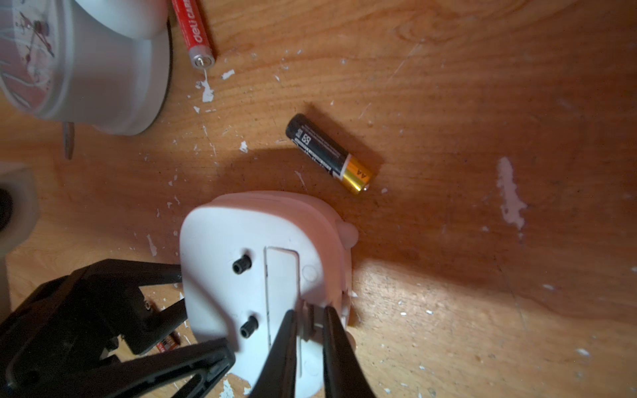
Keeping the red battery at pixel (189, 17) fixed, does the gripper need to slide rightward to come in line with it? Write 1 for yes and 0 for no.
0

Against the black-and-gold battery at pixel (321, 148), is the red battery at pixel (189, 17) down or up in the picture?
up

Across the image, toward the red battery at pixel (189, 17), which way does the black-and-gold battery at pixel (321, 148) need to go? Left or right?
left

